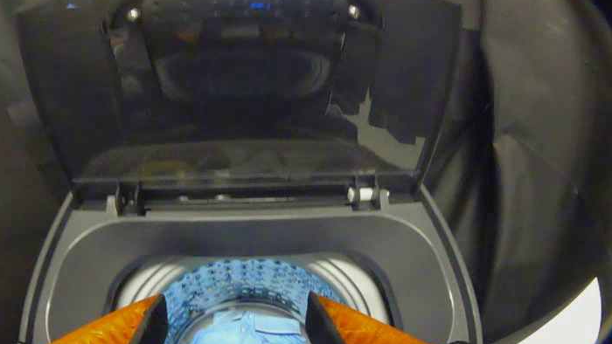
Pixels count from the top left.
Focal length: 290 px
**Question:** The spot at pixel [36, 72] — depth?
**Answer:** The spot at pixel [36, 72] is at a depth of 0.139 meters.

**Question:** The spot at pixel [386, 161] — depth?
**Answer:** The spot at pixel [386, 161] is at a depth of 0.281 meters.

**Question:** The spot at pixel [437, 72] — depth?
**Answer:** The spot at pixel [437, 72] is at a depth of 0.223 meters.

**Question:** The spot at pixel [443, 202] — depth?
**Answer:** The spot at pixel [443, 202] is at a depth of 1.003 meters.

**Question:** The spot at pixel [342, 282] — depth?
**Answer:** The spot at pixel [342, 282] is at a depth of 0.291 meters.

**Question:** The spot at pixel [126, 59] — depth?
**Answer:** The spot at pixel [126, 59] is at a depth of 0.165 meters.

